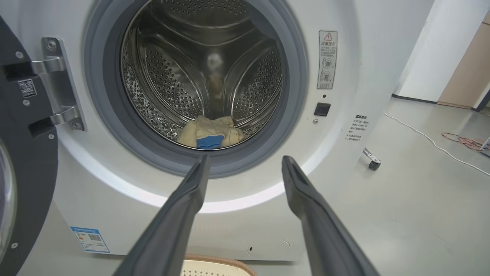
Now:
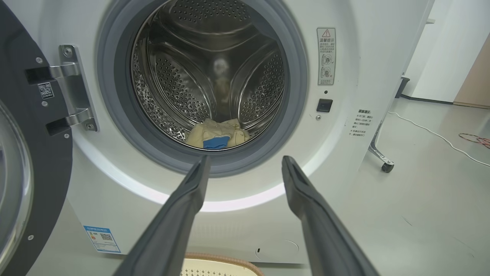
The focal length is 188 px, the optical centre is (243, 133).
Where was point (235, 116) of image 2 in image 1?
[228, 113]
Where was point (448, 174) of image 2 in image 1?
[430, 172]
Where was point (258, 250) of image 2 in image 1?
[251, 248]
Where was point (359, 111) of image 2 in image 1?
[356, 116]
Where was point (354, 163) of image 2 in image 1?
[348, 166]
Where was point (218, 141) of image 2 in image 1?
[212, 140]
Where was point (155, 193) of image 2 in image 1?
[146, 193]
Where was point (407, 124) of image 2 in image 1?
[393, 122]
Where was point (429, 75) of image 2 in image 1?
[416, 75]
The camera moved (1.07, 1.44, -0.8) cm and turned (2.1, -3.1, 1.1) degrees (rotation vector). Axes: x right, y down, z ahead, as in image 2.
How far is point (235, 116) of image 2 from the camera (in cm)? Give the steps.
Same point in image 1: (228, 113)
Lens distortion: small
Corrected for the turn = (228, 113) rotated by (-2.1, 3.1, -1.1) degrees = (238, 120)
Shift in y = 120 − 116 = 4 px, too small to triangulate
Depth by eye ≈ 63.6 cm
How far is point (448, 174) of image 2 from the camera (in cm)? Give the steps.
Same point in image 1: (430, 172)
Lens distortion: too large to triangulate
Depth by eye ≈ 99.5 cm
